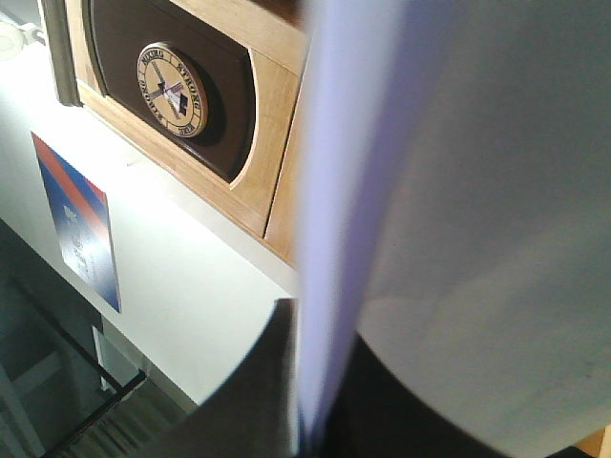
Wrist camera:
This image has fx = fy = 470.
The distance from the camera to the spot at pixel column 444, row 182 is twenty-one centimetres.
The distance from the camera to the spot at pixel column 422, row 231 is twenty-two centimetres.
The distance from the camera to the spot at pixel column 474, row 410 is twenty-six centimetres.
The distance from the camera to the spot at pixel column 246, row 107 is eighty-one centimetres.
